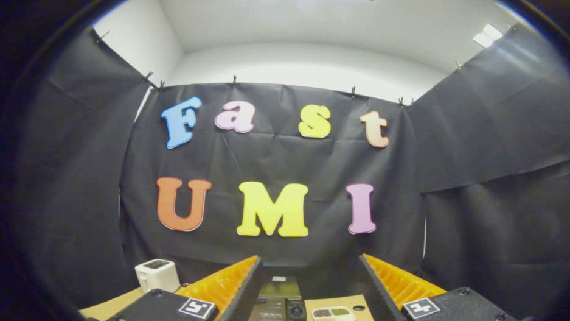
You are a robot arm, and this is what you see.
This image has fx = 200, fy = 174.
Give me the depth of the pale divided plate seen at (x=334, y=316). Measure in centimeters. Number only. 48.2
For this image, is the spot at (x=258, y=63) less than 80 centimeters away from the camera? no
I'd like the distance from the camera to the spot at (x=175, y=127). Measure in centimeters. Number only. 103.2
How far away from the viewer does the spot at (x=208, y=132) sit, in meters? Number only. 1.045
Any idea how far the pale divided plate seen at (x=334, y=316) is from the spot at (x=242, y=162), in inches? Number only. 35.9
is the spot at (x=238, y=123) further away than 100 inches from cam no
